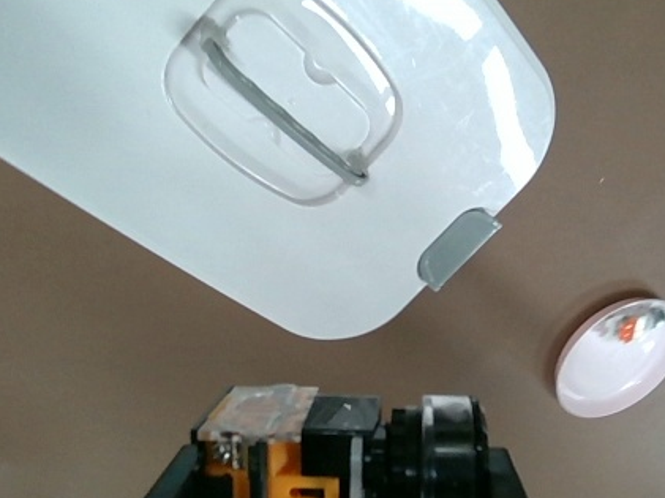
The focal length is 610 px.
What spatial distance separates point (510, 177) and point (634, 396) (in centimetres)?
54.4

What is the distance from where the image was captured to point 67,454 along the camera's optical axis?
1.993 feet

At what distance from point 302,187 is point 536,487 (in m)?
0.694

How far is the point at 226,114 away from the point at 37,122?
0.301ft

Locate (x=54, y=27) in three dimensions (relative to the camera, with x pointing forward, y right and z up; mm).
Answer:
(294, -128, 102)

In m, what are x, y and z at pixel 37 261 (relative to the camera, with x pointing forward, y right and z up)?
(0.507, -0.235, -0.010)

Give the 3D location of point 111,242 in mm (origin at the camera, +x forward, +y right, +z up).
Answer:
(514, -179, 5)

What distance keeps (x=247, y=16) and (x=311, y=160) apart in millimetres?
86

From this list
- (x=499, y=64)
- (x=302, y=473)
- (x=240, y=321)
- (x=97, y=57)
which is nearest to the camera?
(x=302, y=473)

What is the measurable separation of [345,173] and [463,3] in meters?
0.115

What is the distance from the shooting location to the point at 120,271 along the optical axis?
529mm

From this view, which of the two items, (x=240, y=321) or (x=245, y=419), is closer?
(x=245, y=419)

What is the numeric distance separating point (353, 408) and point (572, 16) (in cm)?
48.7

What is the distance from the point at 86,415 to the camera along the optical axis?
0.591 meters

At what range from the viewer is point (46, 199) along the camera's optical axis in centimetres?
48.5

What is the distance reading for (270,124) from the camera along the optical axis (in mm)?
344

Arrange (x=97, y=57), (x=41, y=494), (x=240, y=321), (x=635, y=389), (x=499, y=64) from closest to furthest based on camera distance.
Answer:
1. (x=97, y=57)
2. (x=499, y=64)
3. (x=240, y=321)
4. (x=41, y=494)
5. (x=635, y=389)

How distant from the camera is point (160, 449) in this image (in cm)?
63.7

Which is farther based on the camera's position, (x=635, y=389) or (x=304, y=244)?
(x=635, y=389)

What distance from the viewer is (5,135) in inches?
12.29

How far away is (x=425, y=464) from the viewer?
5.26 inches

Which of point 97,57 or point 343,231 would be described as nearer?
point 97,57

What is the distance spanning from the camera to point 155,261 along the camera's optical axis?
1.749 ft
